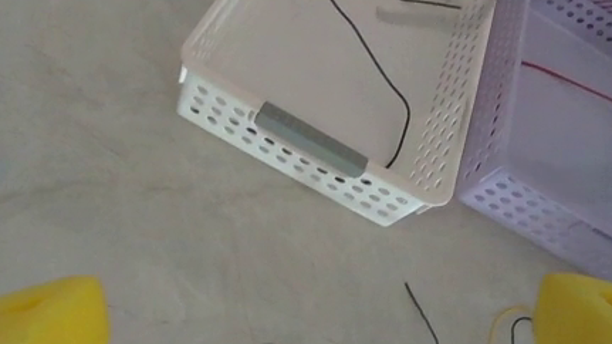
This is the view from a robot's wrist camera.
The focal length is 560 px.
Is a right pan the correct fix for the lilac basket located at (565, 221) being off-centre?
yes
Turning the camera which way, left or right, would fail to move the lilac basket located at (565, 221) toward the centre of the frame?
left
